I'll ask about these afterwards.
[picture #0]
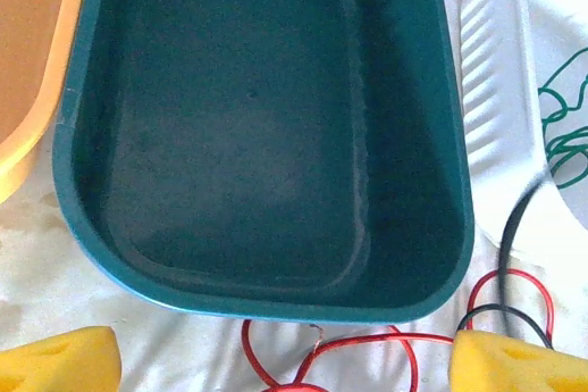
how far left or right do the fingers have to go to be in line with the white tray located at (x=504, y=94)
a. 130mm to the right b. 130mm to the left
a
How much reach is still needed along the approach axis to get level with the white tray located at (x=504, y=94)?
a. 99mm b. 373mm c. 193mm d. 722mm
c
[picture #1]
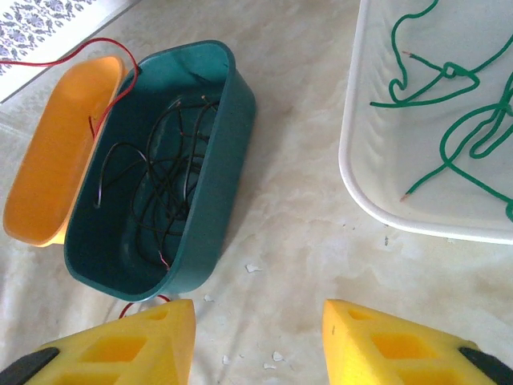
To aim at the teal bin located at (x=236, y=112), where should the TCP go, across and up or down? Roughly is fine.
17mm to the left and 17mm up
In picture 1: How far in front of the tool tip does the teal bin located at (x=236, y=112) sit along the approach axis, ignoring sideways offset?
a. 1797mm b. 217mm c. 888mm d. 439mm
b
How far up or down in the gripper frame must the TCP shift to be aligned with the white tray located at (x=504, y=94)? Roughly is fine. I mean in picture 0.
7mm up
